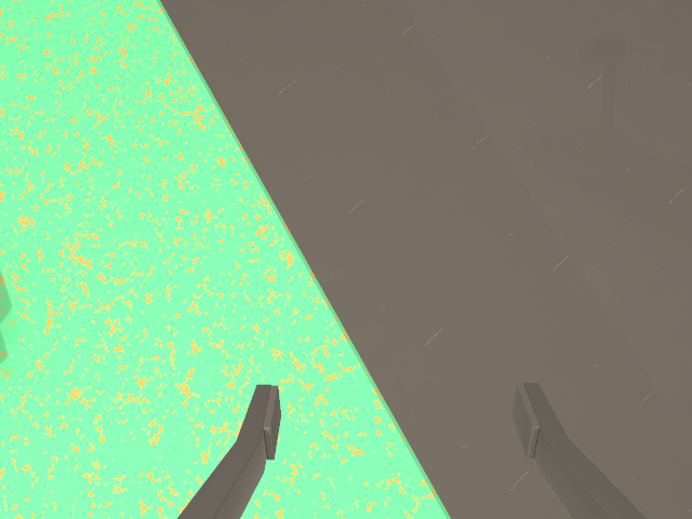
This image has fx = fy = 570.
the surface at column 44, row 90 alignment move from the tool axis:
18.0cm left, then 4.9cm up
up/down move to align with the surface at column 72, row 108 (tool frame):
4.1cm up
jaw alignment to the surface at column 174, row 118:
11.0cm left, then 3.6cm up
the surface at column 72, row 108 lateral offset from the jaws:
16.4cm left
